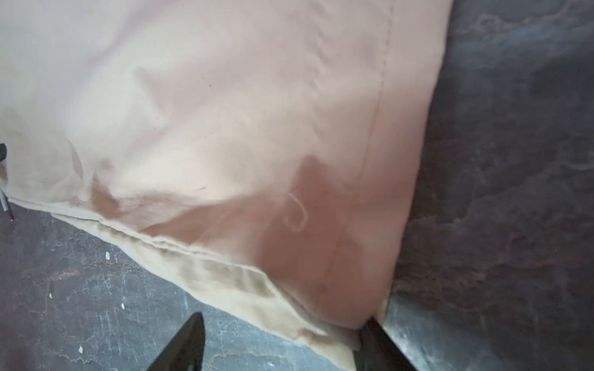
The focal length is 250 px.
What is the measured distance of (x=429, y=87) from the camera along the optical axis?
0.341ft

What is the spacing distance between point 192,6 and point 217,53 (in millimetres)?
27

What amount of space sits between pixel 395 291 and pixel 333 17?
11.1 centimetres

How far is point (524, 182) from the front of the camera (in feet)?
0.316

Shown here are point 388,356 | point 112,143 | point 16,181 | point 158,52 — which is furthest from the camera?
point 16,181

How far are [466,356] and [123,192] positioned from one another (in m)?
0.204

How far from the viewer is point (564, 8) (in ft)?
0.296

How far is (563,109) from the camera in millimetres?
92

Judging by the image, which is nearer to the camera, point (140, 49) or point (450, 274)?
point (450, 274)

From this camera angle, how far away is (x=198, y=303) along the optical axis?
168mm

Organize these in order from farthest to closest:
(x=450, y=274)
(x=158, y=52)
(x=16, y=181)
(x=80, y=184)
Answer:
(x=16, y=181)
(x=80, y=184)
(x=158, y=52)
(x=450, y=274)

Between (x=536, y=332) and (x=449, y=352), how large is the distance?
2.9 cm

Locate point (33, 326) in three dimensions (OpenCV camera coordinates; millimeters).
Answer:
(-340, 171, 302)

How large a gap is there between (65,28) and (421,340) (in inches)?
11.01

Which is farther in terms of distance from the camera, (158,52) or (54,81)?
(54,81)

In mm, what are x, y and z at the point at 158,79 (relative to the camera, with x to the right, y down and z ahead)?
(-80, -57, 140)

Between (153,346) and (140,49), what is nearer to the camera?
(140,49)

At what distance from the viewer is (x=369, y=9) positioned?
4.05 inches

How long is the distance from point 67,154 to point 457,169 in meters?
0.274

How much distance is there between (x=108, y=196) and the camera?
17.5 centimetres

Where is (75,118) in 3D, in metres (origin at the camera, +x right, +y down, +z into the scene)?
(-0.175, -0.049, 0.186)

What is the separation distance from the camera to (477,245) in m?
0.103

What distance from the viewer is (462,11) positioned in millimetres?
101
